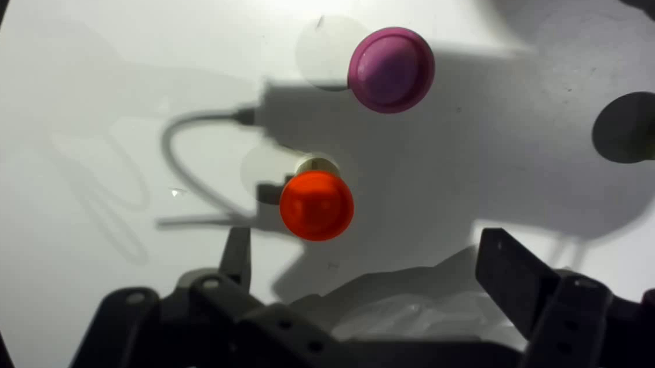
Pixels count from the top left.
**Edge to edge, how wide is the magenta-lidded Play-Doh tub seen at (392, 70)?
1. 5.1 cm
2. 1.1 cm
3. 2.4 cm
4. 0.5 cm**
1

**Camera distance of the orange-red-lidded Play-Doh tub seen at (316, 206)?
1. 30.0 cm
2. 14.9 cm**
1

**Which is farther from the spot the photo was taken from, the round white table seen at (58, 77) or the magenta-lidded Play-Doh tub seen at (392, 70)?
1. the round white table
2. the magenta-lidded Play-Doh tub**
1

